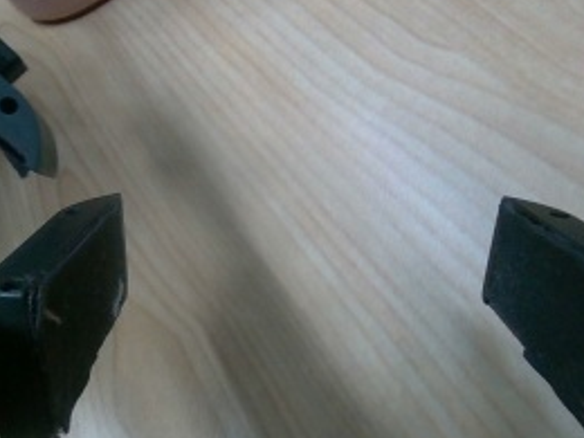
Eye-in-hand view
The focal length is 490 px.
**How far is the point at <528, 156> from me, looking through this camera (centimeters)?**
The point at <528, 156> sits about 13.6 cm away.

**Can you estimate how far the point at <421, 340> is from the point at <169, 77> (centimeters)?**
I get 13.0 cm.

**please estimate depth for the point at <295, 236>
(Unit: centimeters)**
It's 13.8 cm away.

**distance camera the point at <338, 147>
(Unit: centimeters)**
Maybe 15.0 cm.

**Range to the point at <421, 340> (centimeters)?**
Roughly 11.8 cm from the viewpoint.

